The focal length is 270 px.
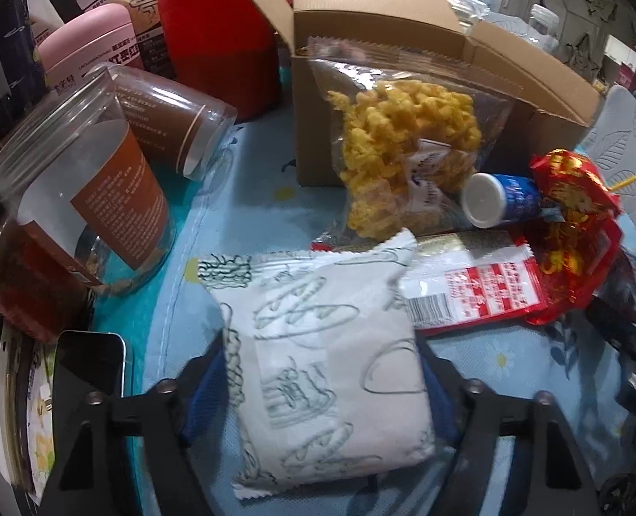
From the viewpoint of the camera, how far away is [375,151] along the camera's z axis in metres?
0.10

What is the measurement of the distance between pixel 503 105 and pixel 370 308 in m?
0.13

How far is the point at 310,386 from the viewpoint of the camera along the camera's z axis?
0.229 ft

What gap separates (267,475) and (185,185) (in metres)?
0.18

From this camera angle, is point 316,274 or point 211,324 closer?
point 316,274

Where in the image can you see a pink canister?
[86,48]

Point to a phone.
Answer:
(89, 367)

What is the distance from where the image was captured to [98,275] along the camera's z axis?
0.11 m

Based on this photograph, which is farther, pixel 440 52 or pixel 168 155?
pixel 440 52

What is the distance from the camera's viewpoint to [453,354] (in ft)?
0.37

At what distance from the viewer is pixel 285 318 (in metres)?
0.08

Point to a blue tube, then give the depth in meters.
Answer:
(502, 199), 0.104 meters

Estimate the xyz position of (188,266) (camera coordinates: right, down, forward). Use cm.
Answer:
(-7.1, 0.5, 13.6)

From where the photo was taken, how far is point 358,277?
0.09m

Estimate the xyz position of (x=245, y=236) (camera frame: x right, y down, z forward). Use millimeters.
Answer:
(-41, -12, 148)

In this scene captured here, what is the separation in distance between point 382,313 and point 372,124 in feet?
0.24

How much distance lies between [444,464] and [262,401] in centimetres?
9.1

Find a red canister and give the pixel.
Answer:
[222,39]

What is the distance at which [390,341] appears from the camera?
0.07m

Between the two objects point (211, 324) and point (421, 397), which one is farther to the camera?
point (211, 324)

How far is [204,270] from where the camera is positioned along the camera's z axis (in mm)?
101
